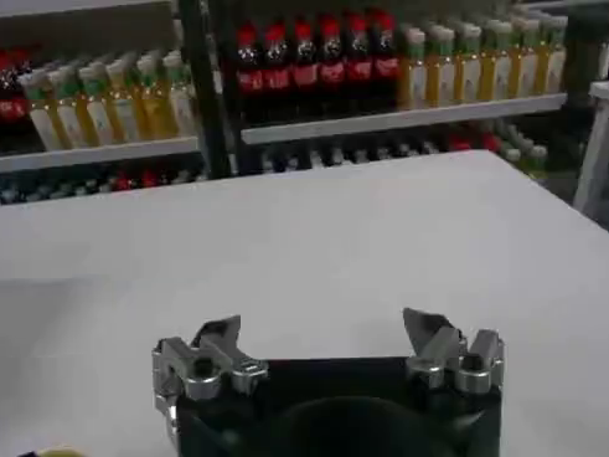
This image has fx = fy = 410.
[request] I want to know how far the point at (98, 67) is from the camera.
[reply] About 107.2 centimetres.
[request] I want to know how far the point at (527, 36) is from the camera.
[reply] About 103.3 centimetres.
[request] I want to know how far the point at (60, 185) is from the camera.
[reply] About 130.0 centimetres.
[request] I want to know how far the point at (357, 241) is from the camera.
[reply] About 45.2 centimetres.
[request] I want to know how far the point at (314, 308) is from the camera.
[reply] About 36.2 centimetres.
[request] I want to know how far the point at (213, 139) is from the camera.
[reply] About 102.1 centimetres.
